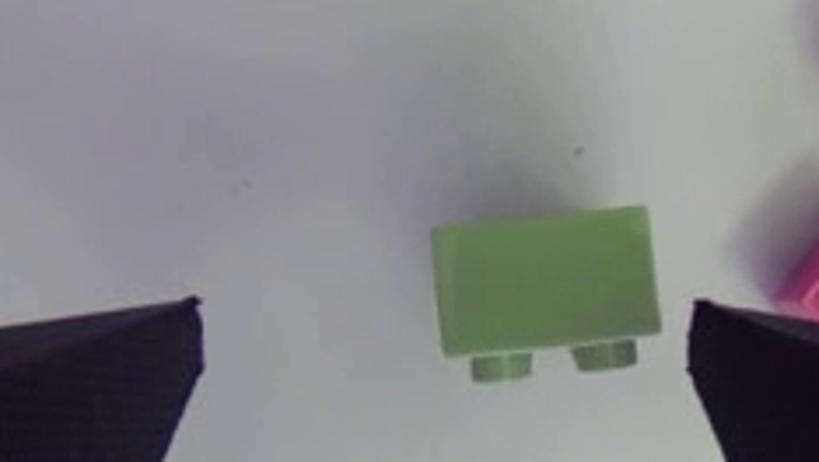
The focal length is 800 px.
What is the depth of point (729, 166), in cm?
17.2
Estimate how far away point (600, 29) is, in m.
0.182
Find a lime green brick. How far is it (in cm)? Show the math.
Location: (544, 281)
Opposite edges: (437, 307), (656, 283)
Span in the image = sqrt((656 - 437)**2 + (307 - 283)**2) = 220 px
Actual span ~ 3.1 cm
Distance = focal length * actual span / span in the image = 800 * 3.1 / 220 = 11.3 cm
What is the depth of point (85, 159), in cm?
18.9
